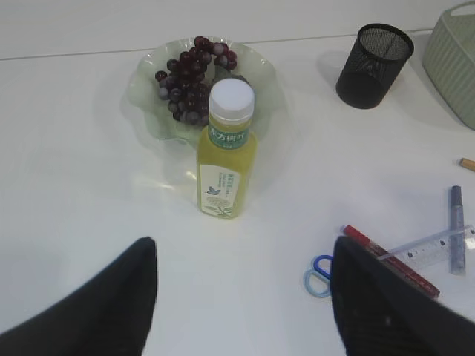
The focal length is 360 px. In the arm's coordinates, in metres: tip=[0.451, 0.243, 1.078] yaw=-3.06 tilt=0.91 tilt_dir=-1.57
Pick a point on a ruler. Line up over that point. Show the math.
Ruler: pixel (419, 254)
Going straight down, the gripper lands at: (208, 348)
Error right in the picture ≈ 0.259 m
Error up in the picture ≈ 0.110 m
Picture right, in the arm's axes = (cos(yaw), sin(yaw)) = (cos(-3.06), sin(-3.06)) = (-0.997, -0.082)
Picture up, in the arm's axes = (-sin(yaw), cos(yaw)) = (0.082, -0.997)
Move = error right * picture right + error up * picture up = 0.259 * (-0.997, -0.082) + 0.110 * (0.082, -0.997) = (-0.249, -0.131) m
Target = tip + move = (0.451, 0.243) + (-0.249, -0.131) = (0.202, 0.112) m
Length of the move = sqrt((-0.249)^2 + (-0.131)^2) = 0.281 m
Lined up before moving (within 0.02 m)? 0.281 >= 0.02, so no
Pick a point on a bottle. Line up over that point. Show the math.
Bottle: pixel (226, 144)
Going straight down, the gripper lands at: (208, 348)
Error right in the picture ≈ 0.003 m
Error up in the picture ≈ 0.162 m
Picture right, in the arm's axes = (cos(yaw), sin(yaw)) = (cos(-3.06), sin(-3.06)) = (-0.997, -0.082)
Picture up, in the arm's axes = (-sin(yaw), cos(yaw)) = (0.082, -0.997)
Move = error right * picture right + error up * picture up = 0.003 * (-0.997, -0.082) + 0.162 * (0.082, -0.997) = (0.010, -0.162) m
Target = tip + move = (0.451, 0.243) + (0.010, -0.162) = (0.461, 0.081) m
Length of the move = sqrt(0.010^2 + (-0.162)^2) = 0.162 m
Lined up before moving (within 0.02 m)? 0.162 >= 0.02, so no
